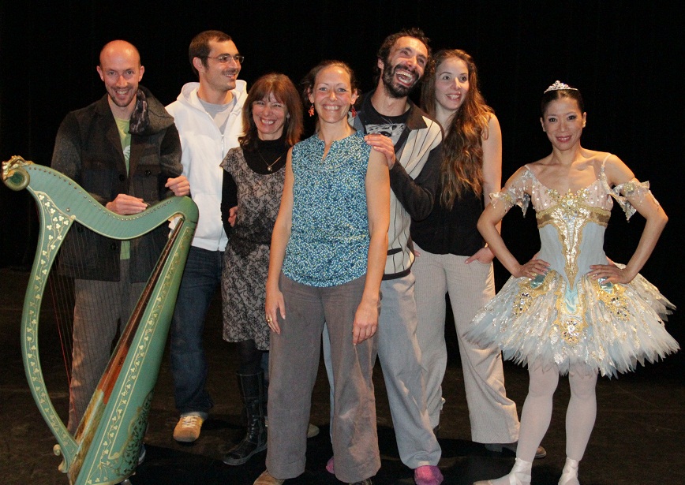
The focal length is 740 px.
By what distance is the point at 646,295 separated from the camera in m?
2.42

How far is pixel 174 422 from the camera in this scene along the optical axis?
302 centimetres

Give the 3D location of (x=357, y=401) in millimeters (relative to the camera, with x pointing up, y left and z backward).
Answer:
(-482, -47, -2234)

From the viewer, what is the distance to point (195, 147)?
9.27 ft

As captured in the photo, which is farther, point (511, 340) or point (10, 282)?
point (10, 282)

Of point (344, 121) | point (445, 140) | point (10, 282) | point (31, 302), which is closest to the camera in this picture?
point (31, 302)

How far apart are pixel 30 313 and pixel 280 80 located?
124 centimetres

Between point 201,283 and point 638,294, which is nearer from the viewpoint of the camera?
point 638,294

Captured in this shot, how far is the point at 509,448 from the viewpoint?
271cm

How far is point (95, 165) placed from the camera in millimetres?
2432

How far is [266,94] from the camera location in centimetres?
259

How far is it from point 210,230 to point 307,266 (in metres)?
0.72

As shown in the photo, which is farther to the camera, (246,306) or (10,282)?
(10,282)

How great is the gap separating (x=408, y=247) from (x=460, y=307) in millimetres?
385

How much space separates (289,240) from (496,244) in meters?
0.70

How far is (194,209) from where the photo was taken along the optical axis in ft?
7.32

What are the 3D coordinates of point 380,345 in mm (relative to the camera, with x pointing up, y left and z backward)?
(-334, -125, -2406)

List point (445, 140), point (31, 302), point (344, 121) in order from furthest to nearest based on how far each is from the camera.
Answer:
1. point (445, 140)
2. point (344, 121)
3. point (31, 302)

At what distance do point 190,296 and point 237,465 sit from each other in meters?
0.66

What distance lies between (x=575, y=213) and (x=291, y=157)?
93cm

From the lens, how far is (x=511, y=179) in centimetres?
249

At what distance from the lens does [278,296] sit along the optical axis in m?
2.26

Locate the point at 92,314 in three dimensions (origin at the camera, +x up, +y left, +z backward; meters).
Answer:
(-0.23, 0.82, -2.41)
